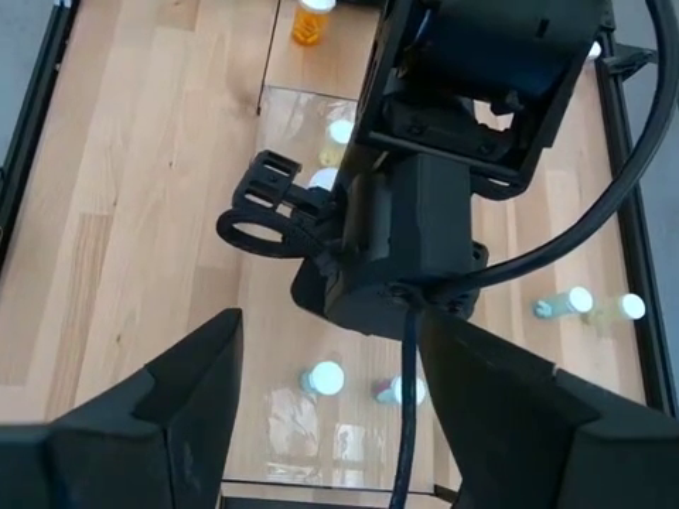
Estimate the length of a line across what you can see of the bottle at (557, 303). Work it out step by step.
Real size ≈ 6.3 cm
Endpoints: (534, 307), (591, 298)
Apparent size = √((591 - 534)² + (307 - 298)²) = 58 px
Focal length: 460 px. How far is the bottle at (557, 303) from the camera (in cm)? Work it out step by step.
Depth = focal length × real size / apparent size = 460 × 6.3 / 58 = 50.0 cm
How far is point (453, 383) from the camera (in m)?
0.09
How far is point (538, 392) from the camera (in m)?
0.07
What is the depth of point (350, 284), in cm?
18.9
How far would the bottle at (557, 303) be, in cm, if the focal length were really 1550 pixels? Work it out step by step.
Depth = focal length × real size / apparent size = 1550 × 6.3 / 58 = 168.4 cm
